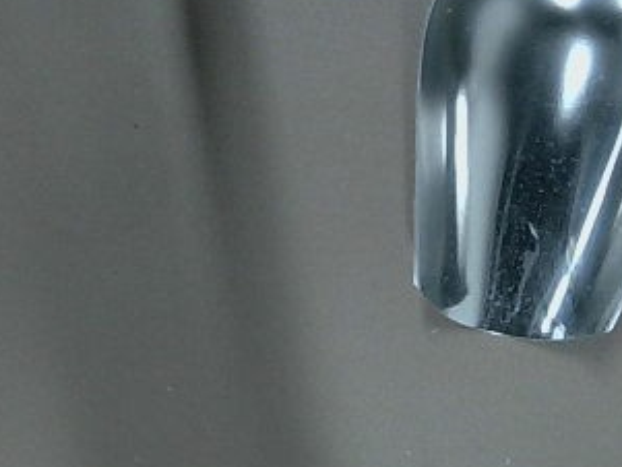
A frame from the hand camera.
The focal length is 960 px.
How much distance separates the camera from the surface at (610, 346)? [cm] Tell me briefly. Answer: Around 33.4 centimeters.
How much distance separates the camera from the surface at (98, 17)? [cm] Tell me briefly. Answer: Around 35.3 centimeters.
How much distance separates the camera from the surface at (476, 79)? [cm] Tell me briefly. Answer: Around 31.2 centimeters.
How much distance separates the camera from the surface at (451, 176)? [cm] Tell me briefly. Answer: Around 32.1 centimeters.
